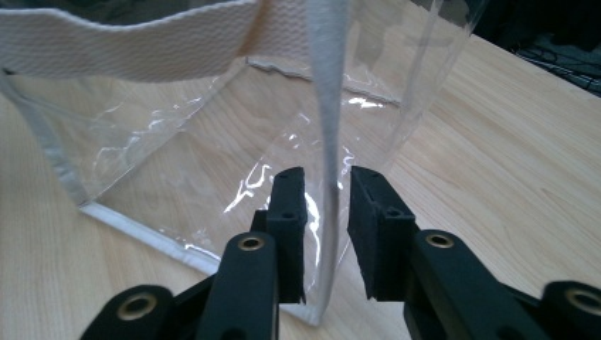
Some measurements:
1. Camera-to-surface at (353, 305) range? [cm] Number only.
20.3
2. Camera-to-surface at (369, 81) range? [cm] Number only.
36.2
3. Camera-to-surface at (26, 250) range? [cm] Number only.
22.2
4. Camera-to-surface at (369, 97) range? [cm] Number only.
34.3
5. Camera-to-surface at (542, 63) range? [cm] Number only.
157.1
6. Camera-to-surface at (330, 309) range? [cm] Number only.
20.1
